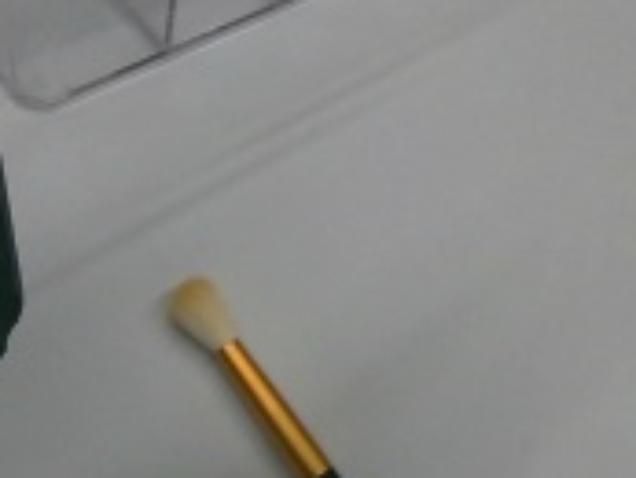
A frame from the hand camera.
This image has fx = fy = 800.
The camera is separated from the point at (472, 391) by 194 millimeters.
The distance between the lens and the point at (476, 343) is 202 millimeters.
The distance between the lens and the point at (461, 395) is 193 millimeters.
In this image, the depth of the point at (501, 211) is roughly 226 millimeters.
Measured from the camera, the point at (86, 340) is 179 millimeters away.
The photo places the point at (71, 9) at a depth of 186 millimeters.
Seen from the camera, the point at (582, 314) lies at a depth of 214 millimeters.
